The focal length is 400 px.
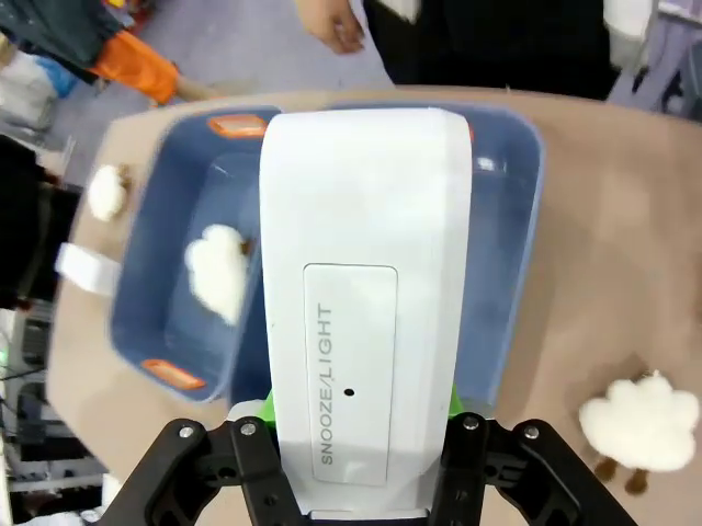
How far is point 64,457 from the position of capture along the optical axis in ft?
4.86

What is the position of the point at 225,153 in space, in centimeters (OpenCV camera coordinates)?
(-16.0, -14.7, 46.5)

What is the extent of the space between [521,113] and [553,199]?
93mm

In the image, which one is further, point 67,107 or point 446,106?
point 67,107

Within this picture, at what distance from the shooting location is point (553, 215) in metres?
0.30

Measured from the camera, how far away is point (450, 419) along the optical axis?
0.10 meters

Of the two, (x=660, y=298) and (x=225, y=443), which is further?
(x=660, y=298)

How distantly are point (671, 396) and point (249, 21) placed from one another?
8.570 feet

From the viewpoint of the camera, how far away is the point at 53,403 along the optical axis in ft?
1.96

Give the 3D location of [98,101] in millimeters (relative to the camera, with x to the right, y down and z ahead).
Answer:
(-2517, -1682, 3087)

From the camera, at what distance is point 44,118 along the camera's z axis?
3.95 m

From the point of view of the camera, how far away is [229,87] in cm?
193.8

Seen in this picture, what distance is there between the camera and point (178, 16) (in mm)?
2545

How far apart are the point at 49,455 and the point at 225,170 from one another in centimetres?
194.2

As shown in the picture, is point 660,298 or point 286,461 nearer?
point 286,461

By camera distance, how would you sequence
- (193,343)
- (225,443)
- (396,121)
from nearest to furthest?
(396,121) → (225,443) → (193,343)

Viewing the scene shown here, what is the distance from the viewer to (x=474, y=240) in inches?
12.77

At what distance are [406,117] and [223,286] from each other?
33.7 cm

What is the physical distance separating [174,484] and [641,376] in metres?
0.33

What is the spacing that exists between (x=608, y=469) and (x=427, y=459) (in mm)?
245

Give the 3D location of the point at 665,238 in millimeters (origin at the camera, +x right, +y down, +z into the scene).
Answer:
(263, -28, 258)

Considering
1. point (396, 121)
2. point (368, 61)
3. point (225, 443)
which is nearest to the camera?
point (396, 121)

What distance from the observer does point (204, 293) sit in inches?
15.49
